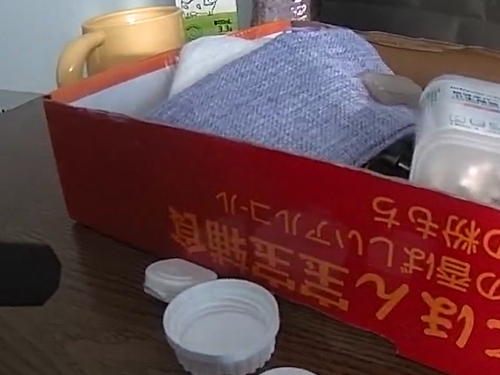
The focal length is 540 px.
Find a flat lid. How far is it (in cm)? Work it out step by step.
Location: (180, 279)
Endpoints: (144, 290), (196, 265)
Size in pixels = sqrt((196 - 144)^2 + (290 - 265)^2) = 58 px
True size ≈ 2.4 cm
Depth = focal length * true size / size in pixels = 540 * 2.4 / 58 = 22.3 cm
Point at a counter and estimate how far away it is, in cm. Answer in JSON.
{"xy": [11, 355], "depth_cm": 19.6}
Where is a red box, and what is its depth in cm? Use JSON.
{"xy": [432, 268], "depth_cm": 16.1}
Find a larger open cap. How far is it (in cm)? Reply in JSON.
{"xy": [223, 328], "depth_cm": 17.9}
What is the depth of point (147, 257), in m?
0.25
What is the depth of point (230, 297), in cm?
19.1
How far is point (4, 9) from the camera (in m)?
1.00
